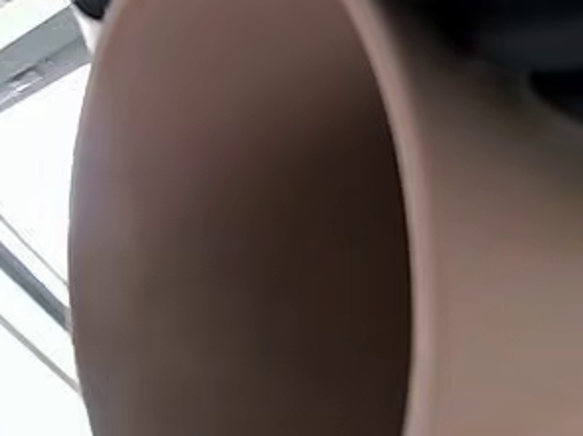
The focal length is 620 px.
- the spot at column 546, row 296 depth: 2.4in
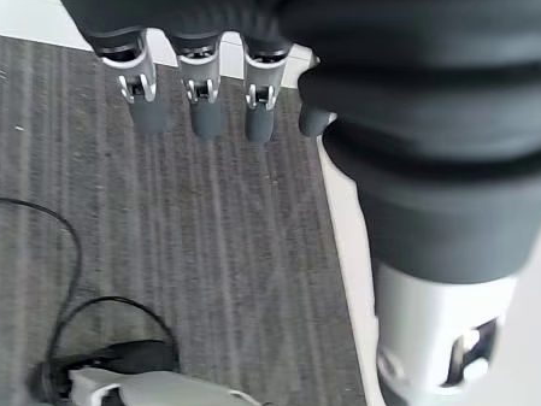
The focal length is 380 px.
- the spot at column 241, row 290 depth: 26.1in
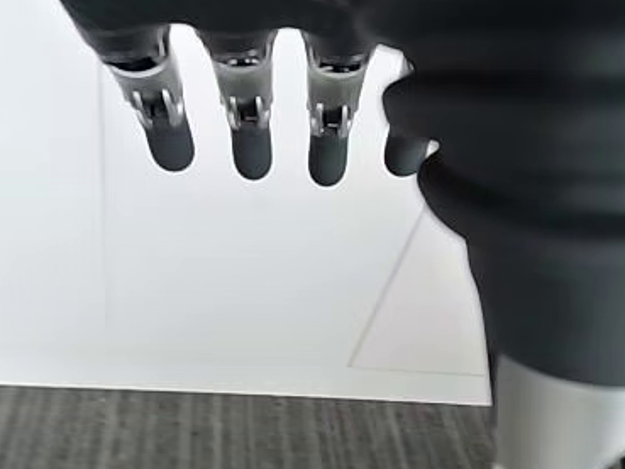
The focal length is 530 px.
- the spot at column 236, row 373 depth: 33.8in
